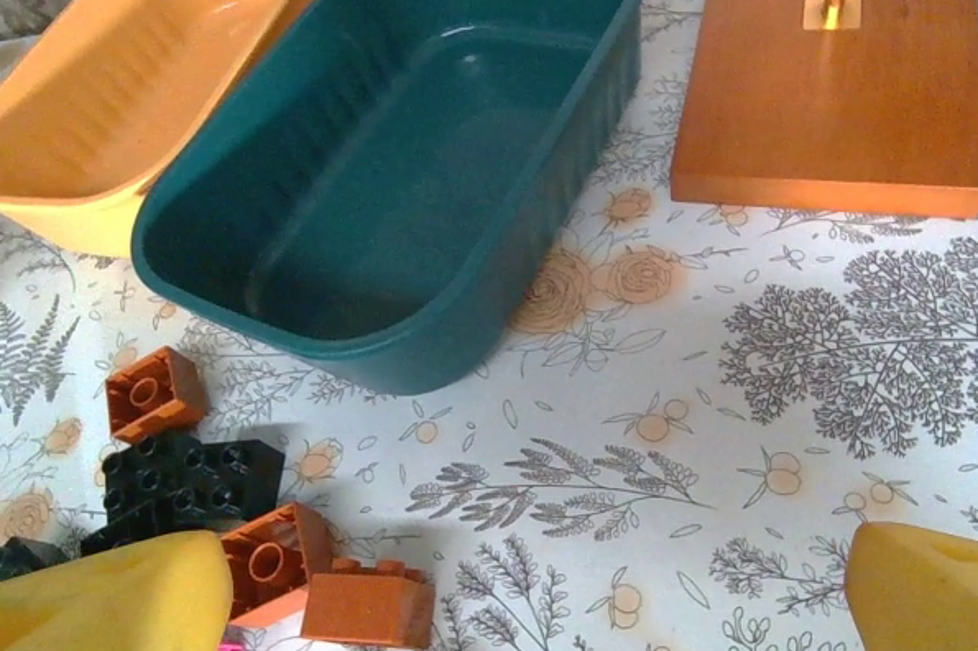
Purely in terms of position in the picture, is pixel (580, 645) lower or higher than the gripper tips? Pixel (580, 645) is lower in the picture.
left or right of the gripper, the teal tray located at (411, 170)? The side of the gripper that the teal tray located at (411, 170) is on is the left.
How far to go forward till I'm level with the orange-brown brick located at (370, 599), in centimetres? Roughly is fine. Moving straight along its axis, the tool tip reaches the level of the orange-brown brick located at (370, 599) after 7 cm.
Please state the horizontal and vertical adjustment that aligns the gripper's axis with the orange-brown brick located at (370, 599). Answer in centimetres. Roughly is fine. The sideways and vertical offset from the gripper's axis to the orange-brown brick located at (370, 599) is 5 cm left and 9 cm down.
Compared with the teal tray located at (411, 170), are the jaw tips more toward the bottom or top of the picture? The jaw tips are nearer the bottom of the picture than the teal tray located at (411, 170).
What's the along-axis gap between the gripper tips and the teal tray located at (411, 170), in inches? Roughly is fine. Counting only the direction the gripper points, the teal tray located at (411, 170) is ahead of the jaw tips by 10 in.
